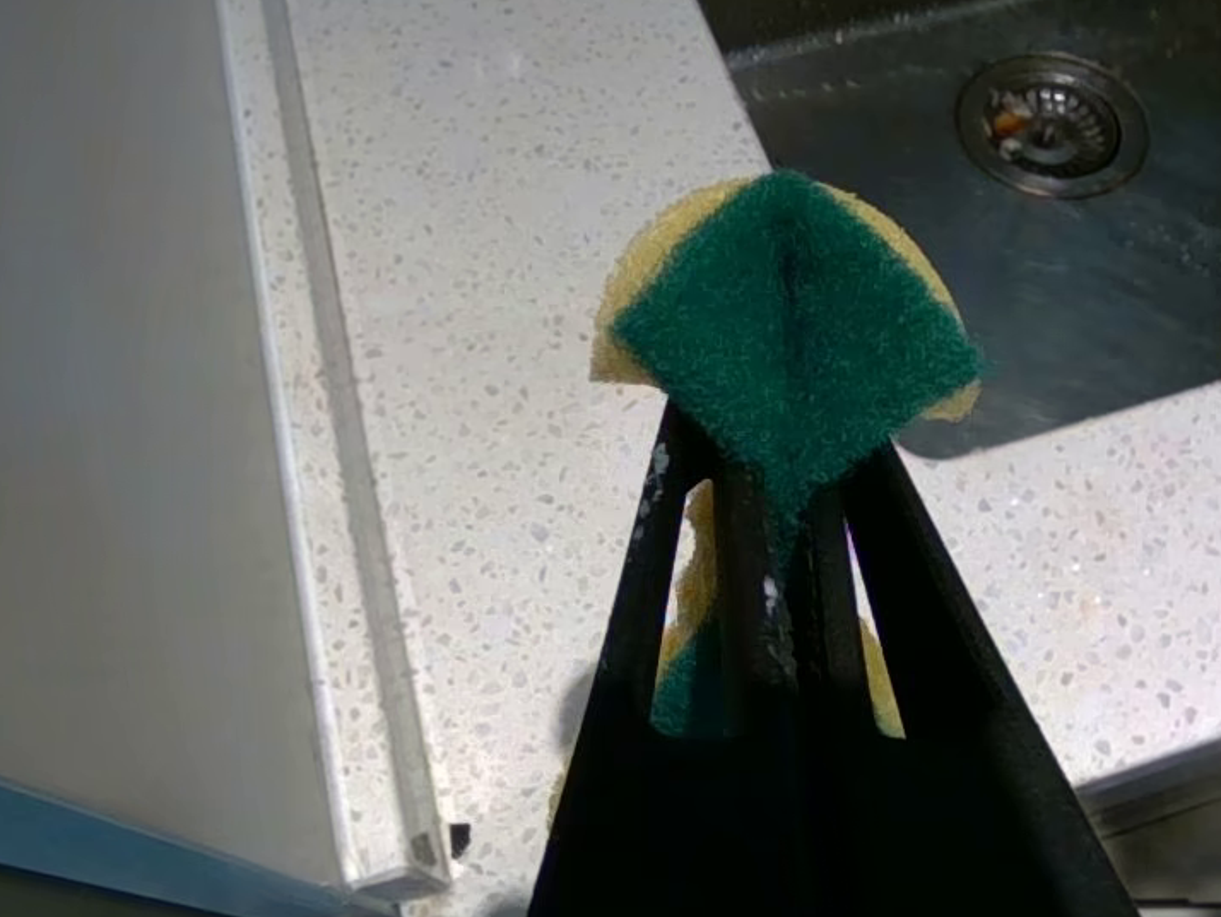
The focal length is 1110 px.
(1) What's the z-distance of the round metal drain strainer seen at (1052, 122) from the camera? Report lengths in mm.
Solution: 699 millimeters
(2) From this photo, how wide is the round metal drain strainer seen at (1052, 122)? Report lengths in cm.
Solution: 11.9 centimeters
